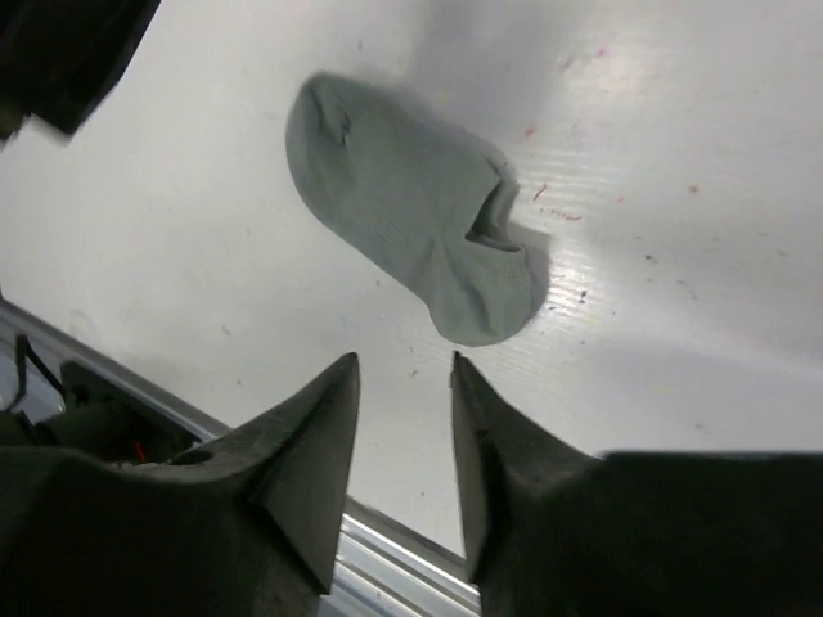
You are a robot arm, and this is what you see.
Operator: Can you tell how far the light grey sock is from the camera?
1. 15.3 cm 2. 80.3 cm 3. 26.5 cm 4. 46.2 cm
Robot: 3. 26.5 cm
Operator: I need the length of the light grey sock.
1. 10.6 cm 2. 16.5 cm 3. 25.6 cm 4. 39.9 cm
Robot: 2. 16.5 cm
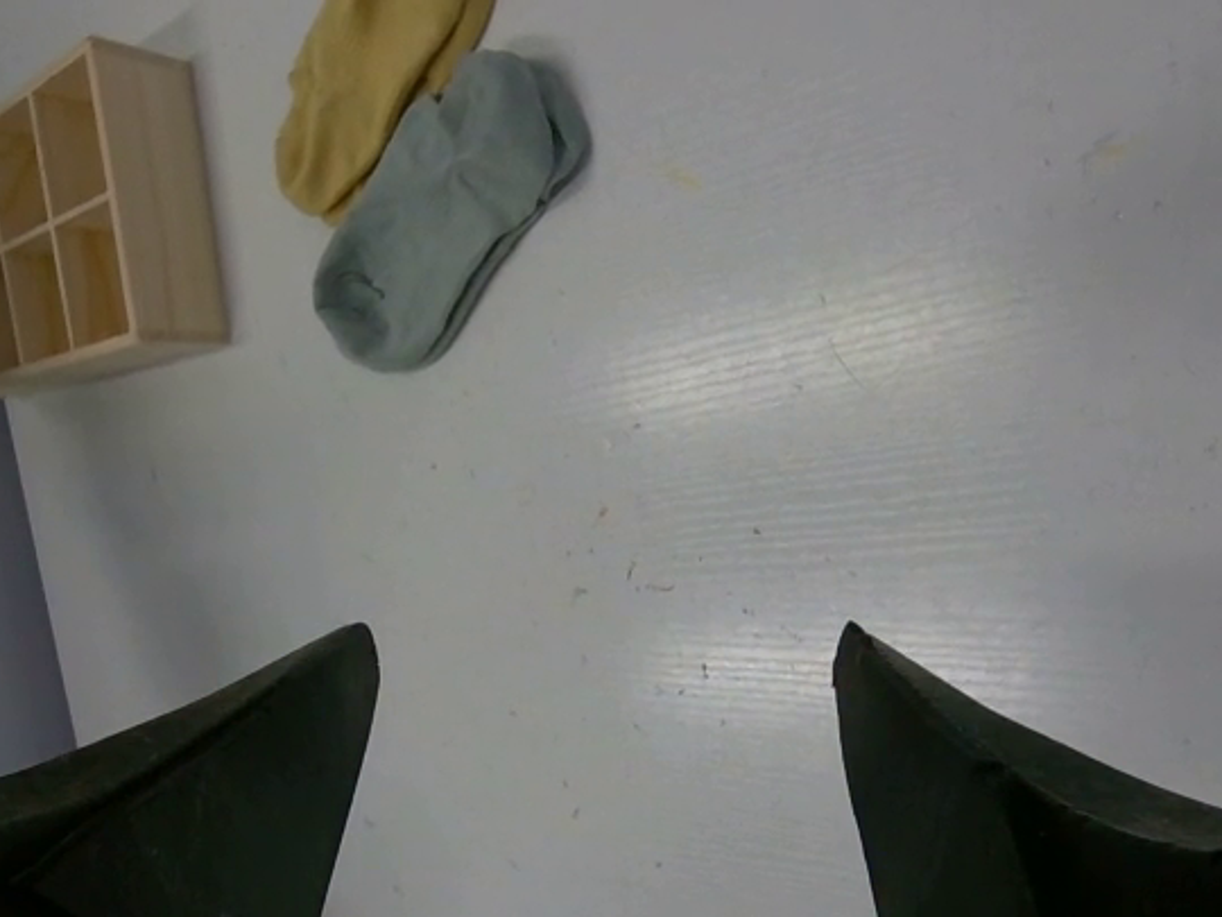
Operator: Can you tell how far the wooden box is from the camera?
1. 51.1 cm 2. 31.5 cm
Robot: 1. 51.1 cm
